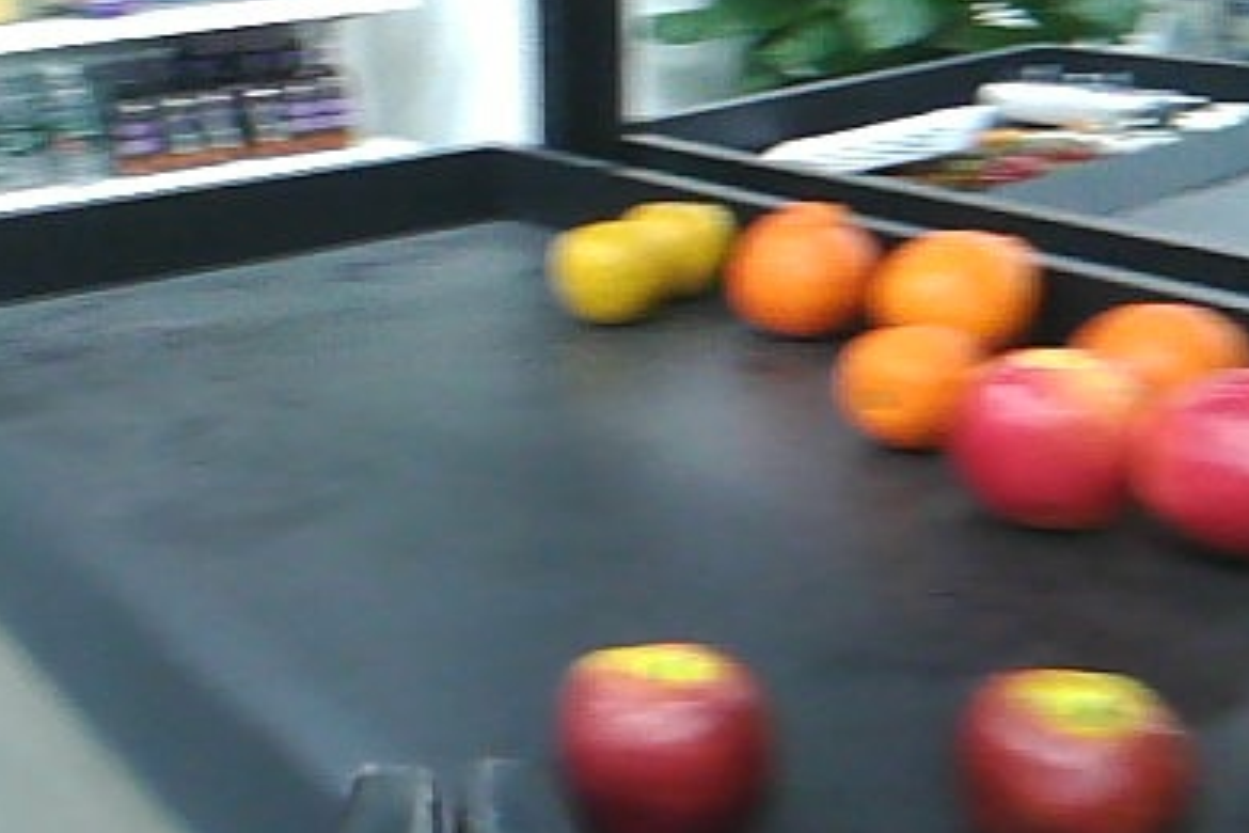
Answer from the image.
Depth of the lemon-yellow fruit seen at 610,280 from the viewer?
118 centimeters
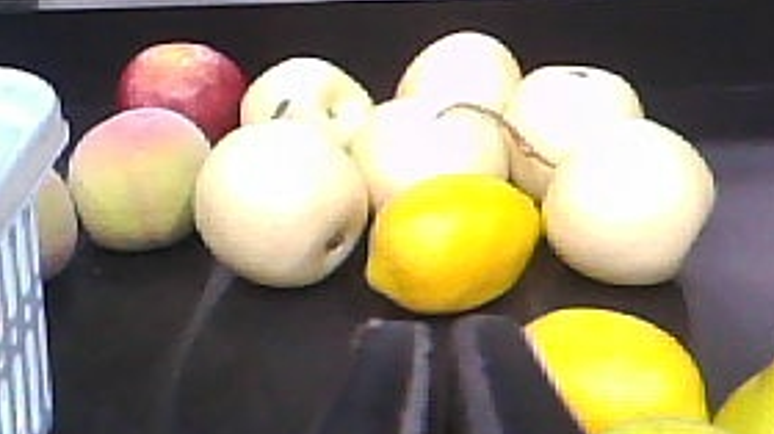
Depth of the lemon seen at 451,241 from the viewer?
63 centimeters
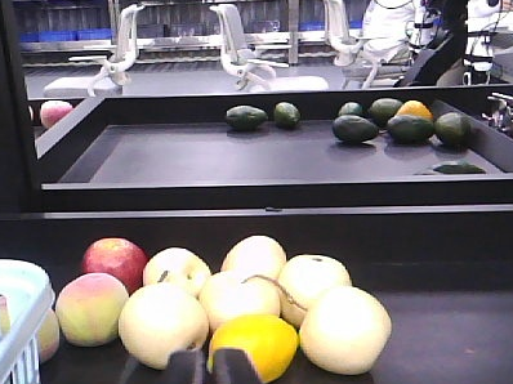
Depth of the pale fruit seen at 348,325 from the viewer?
57 centimeters
